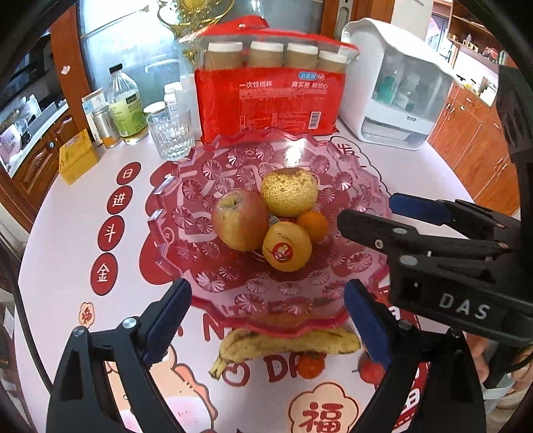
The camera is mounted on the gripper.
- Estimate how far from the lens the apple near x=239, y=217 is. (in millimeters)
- About 207 millimeters from the camera.
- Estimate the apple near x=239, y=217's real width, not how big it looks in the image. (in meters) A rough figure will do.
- Probably around 0.06 meters.
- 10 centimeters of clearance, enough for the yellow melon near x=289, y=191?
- Yes.
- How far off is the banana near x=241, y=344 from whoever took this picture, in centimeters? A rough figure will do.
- Roughly 17 centimeters from the viewpoint.
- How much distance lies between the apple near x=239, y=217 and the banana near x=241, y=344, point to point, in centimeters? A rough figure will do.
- Just about 13 centimeters.
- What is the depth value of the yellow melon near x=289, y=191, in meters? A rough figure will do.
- Its depth is about 0.23 meters.
